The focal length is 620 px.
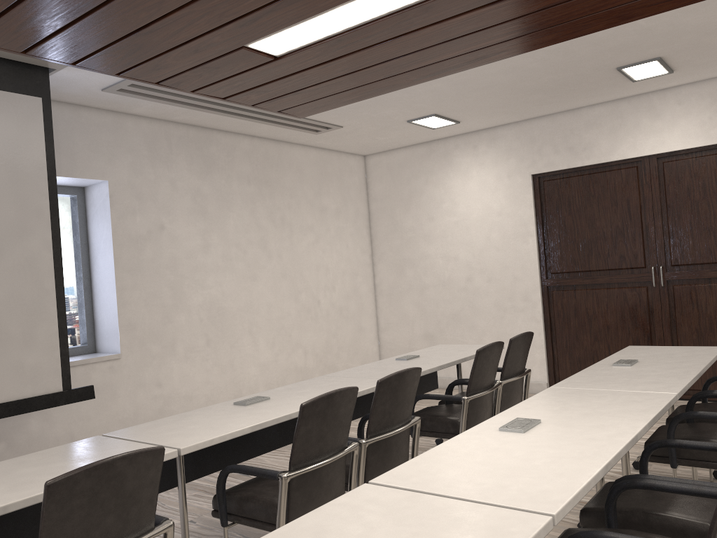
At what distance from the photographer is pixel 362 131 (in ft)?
21.6

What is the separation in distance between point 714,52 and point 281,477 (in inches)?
183

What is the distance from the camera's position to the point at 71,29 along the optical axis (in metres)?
2.45

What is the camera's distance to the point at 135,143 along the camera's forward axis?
5.32m

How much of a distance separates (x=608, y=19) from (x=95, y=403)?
4.40 meters

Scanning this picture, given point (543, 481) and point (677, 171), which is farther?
point (677, 171)

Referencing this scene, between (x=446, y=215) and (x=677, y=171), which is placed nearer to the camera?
(x=677, y=171)

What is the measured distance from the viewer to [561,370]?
6.55 metres

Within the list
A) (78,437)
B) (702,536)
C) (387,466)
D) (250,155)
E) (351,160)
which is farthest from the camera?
(351,160)

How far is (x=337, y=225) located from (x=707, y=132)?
12.9 feet

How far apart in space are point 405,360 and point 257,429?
1.81 m

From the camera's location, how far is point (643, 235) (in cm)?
602

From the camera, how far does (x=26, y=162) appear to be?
3965mm

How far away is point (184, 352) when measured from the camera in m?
5.57

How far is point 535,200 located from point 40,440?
16.8ft

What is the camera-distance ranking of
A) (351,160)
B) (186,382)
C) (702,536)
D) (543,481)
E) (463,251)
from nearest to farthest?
(543,481)
(702,536)
(186,382)
(463,251)
(351,160)

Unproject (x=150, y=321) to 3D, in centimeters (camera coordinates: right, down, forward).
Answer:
(-178, 45, 532)

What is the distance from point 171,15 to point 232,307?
3.93 meters

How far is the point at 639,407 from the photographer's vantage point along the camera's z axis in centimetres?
254

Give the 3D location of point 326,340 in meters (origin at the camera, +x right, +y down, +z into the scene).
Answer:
(-0.37, 0.82, 7.12)

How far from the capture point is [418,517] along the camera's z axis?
1.58m

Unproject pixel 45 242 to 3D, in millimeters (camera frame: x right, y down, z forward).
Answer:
(-2031, -172, 4025)

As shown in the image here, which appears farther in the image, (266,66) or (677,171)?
(677,171)
